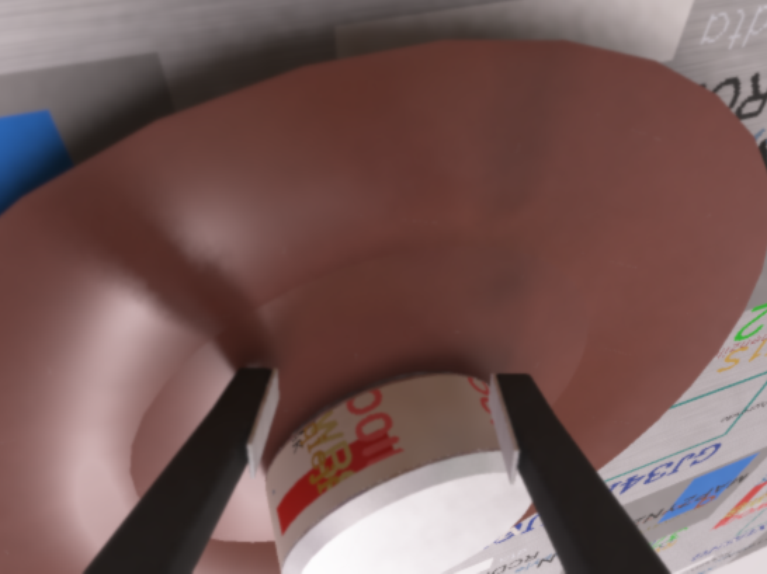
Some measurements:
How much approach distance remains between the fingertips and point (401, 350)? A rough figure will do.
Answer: about 19 millimeters
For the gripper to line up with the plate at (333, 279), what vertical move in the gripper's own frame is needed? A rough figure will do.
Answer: 30 millimeters up
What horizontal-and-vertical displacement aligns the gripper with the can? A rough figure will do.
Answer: 3 millimeters to the right, 23 millimeters down
